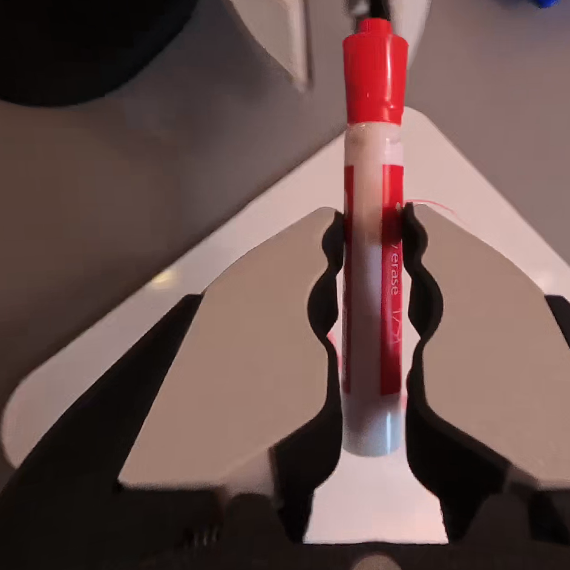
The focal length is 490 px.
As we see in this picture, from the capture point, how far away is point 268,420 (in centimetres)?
7.4

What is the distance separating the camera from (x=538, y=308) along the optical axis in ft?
0.279

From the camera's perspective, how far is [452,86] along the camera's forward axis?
0.262 metres

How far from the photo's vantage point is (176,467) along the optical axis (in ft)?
0.232

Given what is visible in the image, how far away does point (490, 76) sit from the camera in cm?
26.9

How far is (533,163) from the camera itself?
25.7 centimetres

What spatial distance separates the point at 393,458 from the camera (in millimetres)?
205

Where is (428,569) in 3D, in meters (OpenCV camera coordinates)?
(0.015, 0.029, 0.051)

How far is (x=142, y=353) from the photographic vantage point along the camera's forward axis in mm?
89

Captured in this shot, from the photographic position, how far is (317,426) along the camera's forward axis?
0.238 feet
